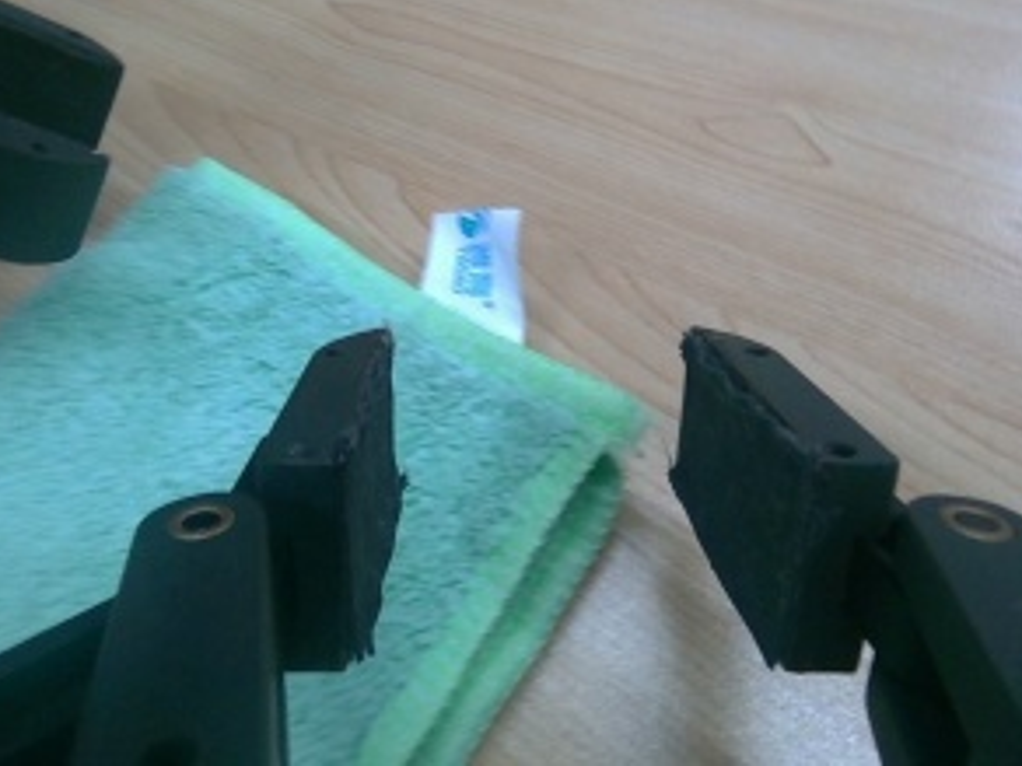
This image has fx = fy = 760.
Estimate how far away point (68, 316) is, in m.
0.16
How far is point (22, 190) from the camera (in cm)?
12.8
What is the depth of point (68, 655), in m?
0.06
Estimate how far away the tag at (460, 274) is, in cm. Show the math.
Physical span: about 2.0 cm
Opposite edges: (421, 274), (519, 274)
Span in pixels = 519 - 421 = 98 px
Depth = focal length * physical span / span in pixels = 760 * 2.0 / 98 = 15.5 cm
